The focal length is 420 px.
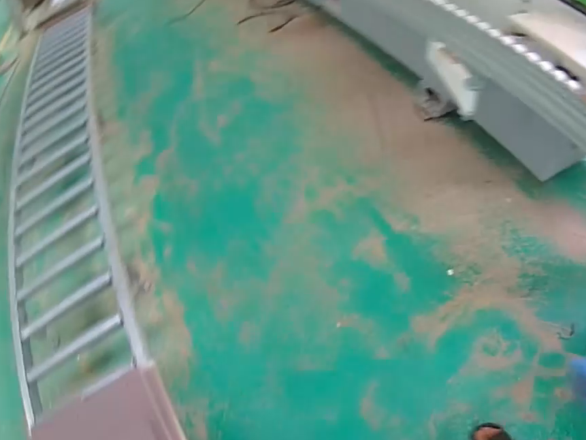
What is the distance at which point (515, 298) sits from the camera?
54.94 inches

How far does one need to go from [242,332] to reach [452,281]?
0.827 meters

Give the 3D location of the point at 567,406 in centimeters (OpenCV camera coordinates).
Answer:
(94.8, 64.8, 112.8)

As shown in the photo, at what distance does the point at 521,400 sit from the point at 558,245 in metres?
0.708

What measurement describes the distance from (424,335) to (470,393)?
0.871 ft

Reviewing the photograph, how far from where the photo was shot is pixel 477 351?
4.313 ft

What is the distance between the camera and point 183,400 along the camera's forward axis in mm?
1411

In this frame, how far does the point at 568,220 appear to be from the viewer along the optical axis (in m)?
1.549

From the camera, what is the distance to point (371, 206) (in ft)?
5.866

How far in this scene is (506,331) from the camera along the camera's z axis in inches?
52.80

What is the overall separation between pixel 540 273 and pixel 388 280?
63.2cm

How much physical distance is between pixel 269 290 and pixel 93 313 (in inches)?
33.68

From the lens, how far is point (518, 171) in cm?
171.0

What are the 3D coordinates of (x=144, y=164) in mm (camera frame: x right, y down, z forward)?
(-820, -314, 2178)

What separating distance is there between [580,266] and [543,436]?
2.465 ft

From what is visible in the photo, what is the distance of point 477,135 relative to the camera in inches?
73.19

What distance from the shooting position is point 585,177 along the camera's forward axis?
1.571 m

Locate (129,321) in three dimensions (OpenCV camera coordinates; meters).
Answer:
(-0.569, 0.319, 1.315)
